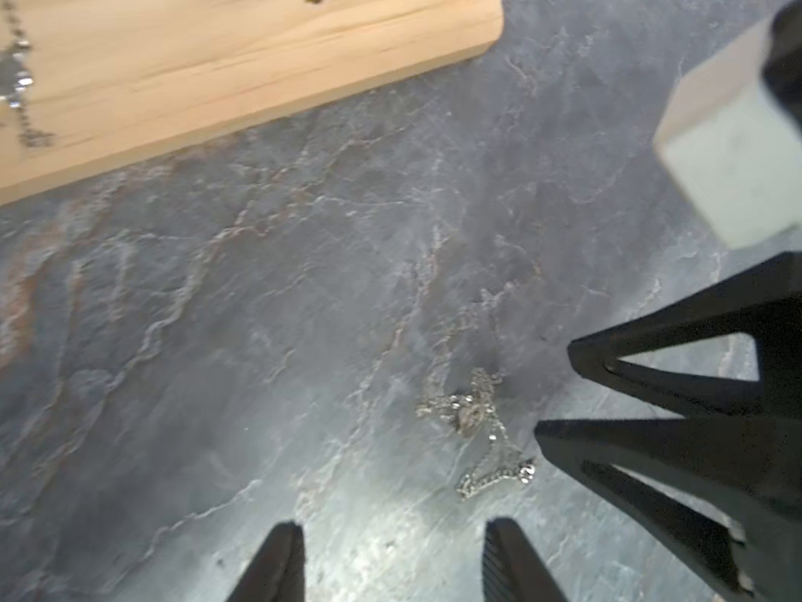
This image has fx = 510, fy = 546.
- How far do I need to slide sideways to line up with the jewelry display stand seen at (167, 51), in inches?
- 2.8 in left.
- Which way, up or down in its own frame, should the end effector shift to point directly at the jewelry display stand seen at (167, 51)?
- Up.
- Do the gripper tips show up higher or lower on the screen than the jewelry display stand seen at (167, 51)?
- Lower.
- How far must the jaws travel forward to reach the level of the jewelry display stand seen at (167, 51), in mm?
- Roughly 113 mm.
